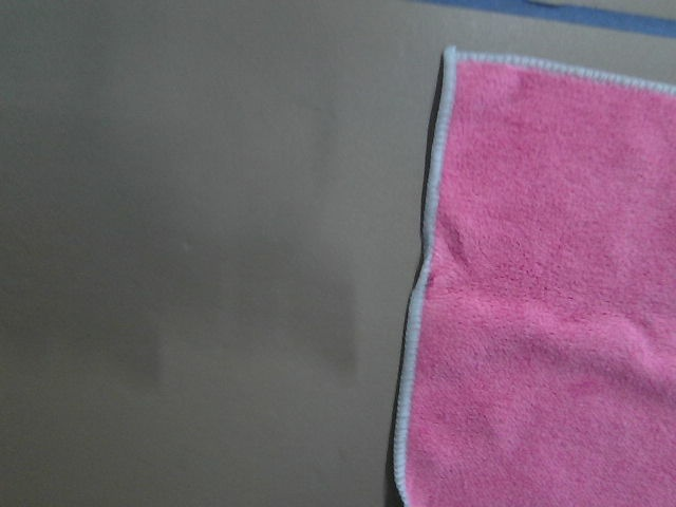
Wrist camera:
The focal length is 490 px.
From this vantage point, how far off is pixel (36,349)? 21.9 centimetres
Point to the hem, then give the depth in centimetres. (423,286), 23.1 centimetres
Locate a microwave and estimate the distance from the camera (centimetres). not found
What depth would a depth sensor at the camera report for pixel (286,323)? 22.7 centimetres
